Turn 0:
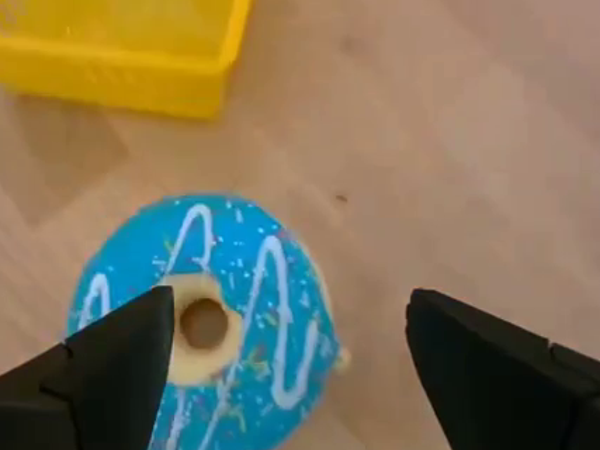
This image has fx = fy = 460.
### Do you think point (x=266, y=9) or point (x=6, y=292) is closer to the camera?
point (x=6, y=292)

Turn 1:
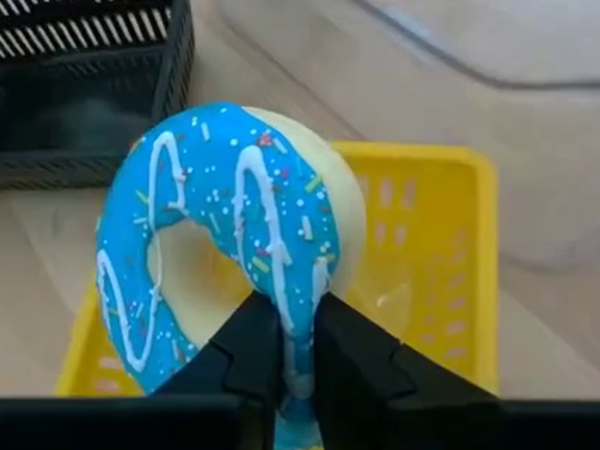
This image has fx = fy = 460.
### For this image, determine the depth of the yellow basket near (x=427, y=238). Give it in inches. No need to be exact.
6

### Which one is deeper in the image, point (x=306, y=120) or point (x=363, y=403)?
point (x=306, y=120)

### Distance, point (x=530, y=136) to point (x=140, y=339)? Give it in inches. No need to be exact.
7

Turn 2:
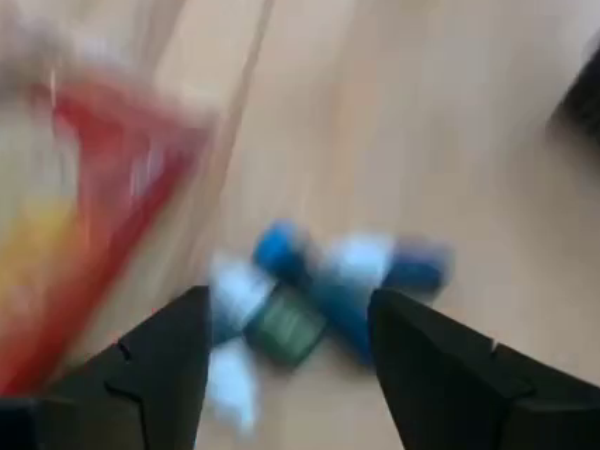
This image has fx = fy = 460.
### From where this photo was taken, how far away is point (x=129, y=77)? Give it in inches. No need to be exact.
8

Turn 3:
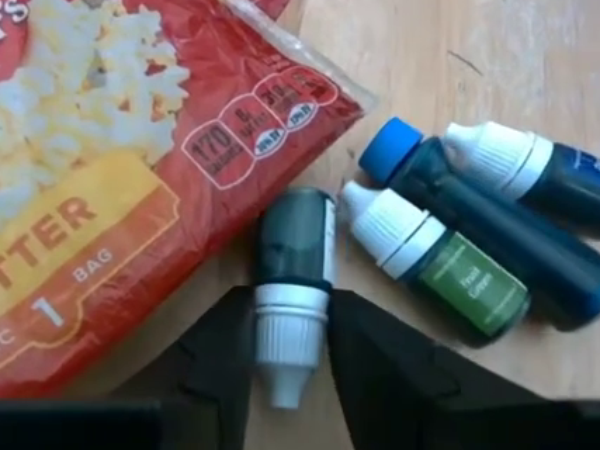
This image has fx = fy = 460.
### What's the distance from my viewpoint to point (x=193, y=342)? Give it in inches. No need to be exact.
3

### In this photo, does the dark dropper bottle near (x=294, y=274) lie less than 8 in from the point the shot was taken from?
Yes.

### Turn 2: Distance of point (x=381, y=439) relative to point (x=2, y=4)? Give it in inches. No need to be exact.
10

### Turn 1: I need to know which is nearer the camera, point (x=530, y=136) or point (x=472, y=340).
point (x=472, y=340)

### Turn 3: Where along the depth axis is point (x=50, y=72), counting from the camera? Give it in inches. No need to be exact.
4

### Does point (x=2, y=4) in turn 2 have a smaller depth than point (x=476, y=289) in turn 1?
No.

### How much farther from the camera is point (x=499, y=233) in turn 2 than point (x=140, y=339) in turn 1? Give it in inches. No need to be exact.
4

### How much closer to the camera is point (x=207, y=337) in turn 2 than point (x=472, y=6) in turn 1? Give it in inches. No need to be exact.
5

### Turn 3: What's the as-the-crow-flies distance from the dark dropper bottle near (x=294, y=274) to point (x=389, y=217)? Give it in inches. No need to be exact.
1

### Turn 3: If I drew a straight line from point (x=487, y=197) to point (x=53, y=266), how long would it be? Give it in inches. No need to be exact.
4

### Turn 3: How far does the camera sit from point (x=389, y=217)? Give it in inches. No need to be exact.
4

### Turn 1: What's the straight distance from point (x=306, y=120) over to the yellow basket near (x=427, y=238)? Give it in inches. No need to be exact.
3

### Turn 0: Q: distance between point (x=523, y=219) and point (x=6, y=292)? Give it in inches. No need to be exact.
8

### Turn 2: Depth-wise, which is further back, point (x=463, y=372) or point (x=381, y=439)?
point (x=381, y=439)

